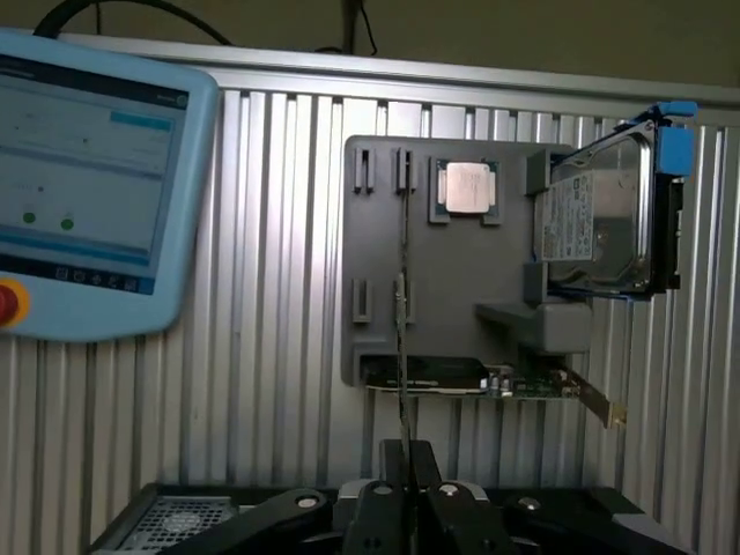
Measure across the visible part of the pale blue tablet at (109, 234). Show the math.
True span ≈ 22.1 cm
Edges: (109, 53), (109, 338)
Span in the image = 338 - 53 = 285 px
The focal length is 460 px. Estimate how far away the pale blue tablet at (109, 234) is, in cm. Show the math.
Depth = focal length * true span / span in the image = 460 * 22.1 / 285 = 35.7 cm
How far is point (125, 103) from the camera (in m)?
0.354
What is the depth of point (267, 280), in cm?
39.7
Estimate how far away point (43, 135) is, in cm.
35.0
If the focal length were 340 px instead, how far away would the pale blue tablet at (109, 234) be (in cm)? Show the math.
Depth = focal length * true span / span in the image = 340 * 22.1 / 285 = 26.4 cm
